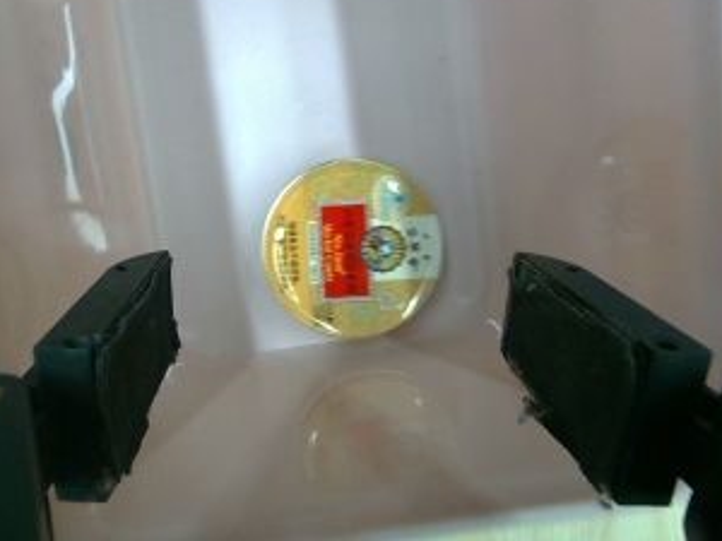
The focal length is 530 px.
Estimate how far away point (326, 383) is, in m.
0.20
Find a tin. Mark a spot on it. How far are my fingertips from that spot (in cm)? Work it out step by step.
Where the fingertips would meet: pixel (334, 282), depth ≈ 11.2 cm
Tin: pixel (354, 248), depth ≈ 20.3 cm
Ahead = object depth - fingertip depth = 20.3 - 11.2 = 9.1 cm
Right of the fingertips ≈ 1.5 cm
Down from the fingertips ≈ -0.8 cm
Straight-line distance = √(ahead² + right² + down²) = √(9.1² + 1.5² + (-0.8)²) = 9.3 cm
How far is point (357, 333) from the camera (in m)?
0.21
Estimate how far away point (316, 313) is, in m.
0.20
